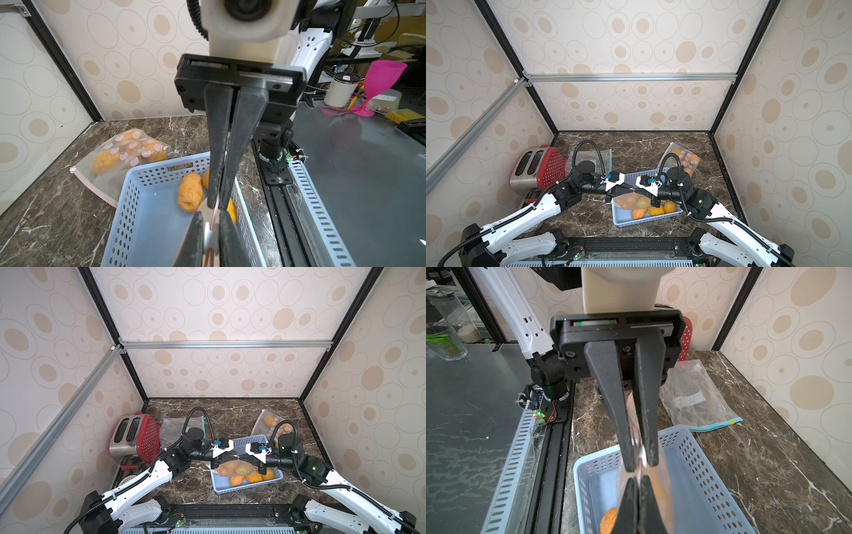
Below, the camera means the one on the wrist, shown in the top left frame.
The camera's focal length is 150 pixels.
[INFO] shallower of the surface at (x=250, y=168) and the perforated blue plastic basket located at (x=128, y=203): the perforated blue plastic basket located at (x=128, y=203)
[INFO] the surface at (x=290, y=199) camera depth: 37.1 centimeters
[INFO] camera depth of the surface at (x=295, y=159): 45.1 centimeters
